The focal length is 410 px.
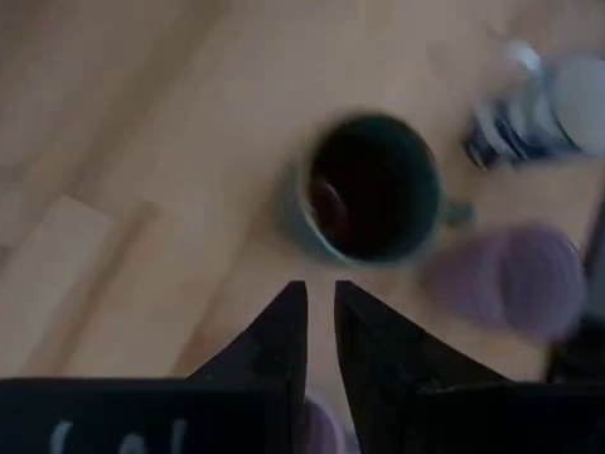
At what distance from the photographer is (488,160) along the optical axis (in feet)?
1.318

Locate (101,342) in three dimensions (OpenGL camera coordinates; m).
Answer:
(-0.145, -0.083, -0.286)

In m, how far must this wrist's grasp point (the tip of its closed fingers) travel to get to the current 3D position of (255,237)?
0.229

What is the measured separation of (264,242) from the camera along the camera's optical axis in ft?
1.103

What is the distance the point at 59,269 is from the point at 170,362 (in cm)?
10.4

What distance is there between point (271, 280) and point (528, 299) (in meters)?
0.213

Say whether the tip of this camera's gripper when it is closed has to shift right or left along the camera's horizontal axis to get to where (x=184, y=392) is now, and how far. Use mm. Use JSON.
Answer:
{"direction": "left", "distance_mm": 16}

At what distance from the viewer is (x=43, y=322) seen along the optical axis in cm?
27.5

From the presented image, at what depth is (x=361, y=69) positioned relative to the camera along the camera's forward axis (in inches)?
15.17

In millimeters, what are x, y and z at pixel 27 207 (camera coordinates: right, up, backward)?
(-194, 14, -279)

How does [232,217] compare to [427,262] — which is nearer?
[232,217]

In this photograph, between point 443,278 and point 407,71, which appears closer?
point 443,278

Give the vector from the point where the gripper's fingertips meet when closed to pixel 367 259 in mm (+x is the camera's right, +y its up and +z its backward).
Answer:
(34, 0, -147)

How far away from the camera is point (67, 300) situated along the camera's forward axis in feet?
0.924

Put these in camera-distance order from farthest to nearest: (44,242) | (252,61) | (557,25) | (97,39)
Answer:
(557,25) > (252,61) > (97,39) > (44,242)

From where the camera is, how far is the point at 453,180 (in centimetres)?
40.9

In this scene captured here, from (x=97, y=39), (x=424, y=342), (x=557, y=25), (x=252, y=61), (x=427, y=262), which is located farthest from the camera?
(x=557, y=25)

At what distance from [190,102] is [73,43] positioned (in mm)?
95

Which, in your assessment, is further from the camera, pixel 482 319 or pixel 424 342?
pixel 482 319

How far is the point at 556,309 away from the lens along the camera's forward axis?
316mm

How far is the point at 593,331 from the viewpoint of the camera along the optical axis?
1.318 ft

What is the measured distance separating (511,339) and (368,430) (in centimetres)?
39.6

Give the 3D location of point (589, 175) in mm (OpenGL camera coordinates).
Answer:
(326, 58, -474)

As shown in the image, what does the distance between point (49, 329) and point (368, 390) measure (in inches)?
10.94

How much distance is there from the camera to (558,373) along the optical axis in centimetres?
41.7

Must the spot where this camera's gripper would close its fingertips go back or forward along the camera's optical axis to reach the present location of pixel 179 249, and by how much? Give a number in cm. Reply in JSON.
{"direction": "forward", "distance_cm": 20.3}

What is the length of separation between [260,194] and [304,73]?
0.118 metres
